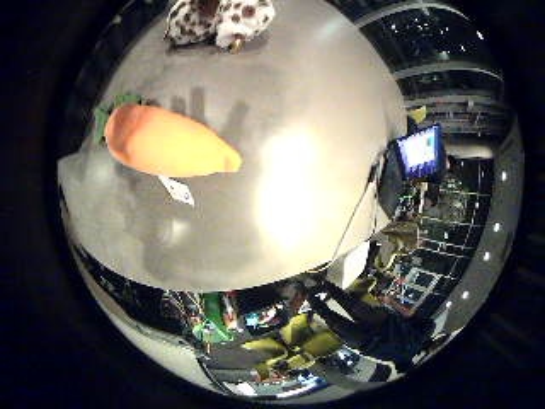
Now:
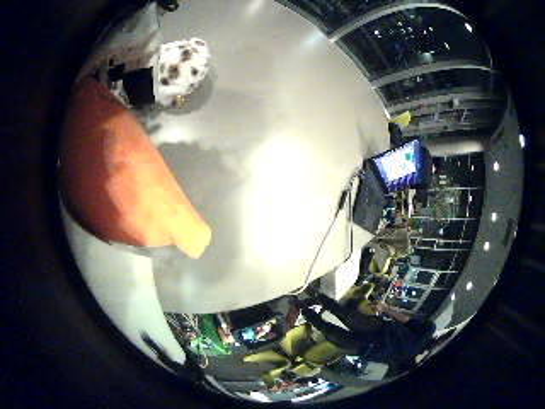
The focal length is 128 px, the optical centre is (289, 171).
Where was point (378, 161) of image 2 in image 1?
[402, 143]
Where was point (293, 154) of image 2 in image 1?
[335, 117]
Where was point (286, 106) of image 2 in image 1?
[328, 74]
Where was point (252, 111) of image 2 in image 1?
[302, 71]
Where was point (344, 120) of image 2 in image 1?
[373, 99]
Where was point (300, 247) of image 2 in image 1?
[336, 215]
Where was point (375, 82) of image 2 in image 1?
[394, 74]
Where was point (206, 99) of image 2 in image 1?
[261, 52]
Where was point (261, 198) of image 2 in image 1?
[308, 153]
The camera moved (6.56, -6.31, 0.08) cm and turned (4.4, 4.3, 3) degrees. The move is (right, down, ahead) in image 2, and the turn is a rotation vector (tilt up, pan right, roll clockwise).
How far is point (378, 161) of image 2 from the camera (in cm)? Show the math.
Same point in image 1: (402, 143)
Lens distortion: too large to triangulate
Depth ~ 45.8 cm
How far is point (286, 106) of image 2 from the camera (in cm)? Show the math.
Same point in image 1: (328, 74)
Lens distortion: too large to triangulate
Depth ~ 26.3 cm
